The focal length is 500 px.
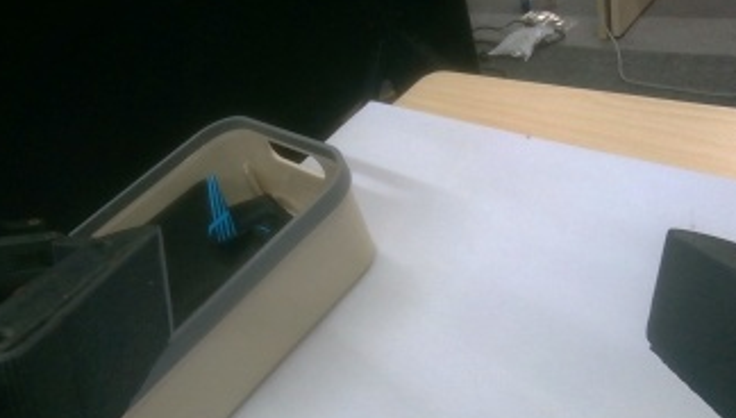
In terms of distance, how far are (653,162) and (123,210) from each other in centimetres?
41.5

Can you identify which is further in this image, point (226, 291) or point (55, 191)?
point (55, 191)

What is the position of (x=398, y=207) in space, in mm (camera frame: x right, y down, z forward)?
(25, -1, 413)

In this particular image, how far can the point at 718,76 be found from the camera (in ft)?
4.44

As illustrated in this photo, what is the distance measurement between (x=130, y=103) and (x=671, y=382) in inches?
44.55

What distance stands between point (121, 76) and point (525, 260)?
3.339 ft

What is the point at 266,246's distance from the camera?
0.29m

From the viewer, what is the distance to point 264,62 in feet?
4.22

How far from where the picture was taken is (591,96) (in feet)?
1.51

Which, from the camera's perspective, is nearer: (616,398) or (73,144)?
(616,398)

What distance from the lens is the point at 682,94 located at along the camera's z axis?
4.429 ft

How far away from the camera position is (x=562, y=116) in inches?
17.85

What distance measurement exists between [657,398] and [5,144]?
1129 millimetres

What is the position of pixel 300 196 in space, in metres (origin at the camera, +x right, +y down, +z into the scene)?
(-0.059, -0.011, 0.434)

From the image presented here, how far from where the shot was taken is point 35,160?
995mm

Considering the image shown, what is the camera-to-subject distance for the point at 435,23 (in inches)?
55.25

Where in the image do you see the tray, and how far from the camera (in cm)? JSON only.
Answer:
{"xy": [300, 241], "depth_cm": 30.7}

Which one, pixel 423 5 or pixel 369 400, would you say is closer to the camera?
pixel 369 400
